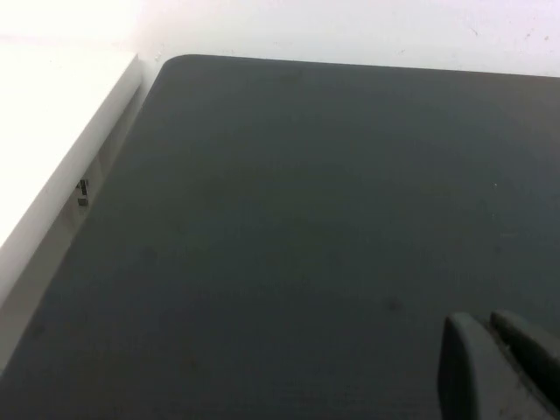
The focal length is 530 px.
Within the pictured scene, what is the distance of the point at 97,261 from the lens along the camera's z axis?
282 millimetres

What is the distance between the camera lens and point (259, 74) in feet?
1.549

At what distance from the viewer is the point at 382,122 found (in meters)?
0.428

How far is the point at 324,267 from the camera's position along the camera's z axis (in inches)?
11.66

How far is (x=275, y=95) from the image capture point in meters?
0.446

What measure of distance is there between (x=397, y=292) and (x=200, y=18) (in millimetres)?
354

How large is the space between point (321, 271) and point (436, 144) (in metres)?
0.175

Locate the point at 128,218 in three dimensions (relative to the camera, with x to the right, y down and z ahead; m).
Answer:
(-0.087, -0.002, 0.310)

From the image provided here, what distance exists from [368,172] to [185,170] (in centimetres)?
12.7

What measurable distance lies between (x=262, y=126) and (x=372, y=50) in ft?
0.623

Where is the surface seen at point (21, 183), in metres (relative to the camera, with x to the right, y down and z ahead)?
(-0.162, -0.024, 0.339)

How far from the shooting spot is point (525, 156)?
1.347ft

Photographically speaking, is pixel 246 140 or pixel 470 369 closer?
pixel 470 369

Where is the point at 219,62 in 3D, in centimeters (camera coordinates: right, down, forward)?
(-5.3, -14.5, 48.5)

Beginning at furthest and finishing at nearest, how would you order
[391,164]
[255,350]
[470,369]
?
[391,164]
[255,350]
[470,369]

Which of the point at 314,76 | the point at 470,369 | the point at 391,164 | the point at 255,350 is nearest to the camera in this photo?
the point at 470,369

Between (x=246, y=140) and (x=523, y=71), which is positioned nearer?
(x=246, y=140)

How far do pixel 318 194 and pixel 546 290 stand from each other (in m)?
0.144

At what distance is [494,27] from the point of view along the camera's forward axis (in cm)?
51.3

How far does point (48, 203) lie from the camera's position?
0.344 meters

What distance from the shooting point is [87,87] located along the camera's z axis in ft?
1.476

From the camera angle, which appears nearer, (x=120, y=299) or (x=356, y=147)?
(x=120, y=299)

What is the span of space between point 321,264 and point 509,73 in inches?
14.19
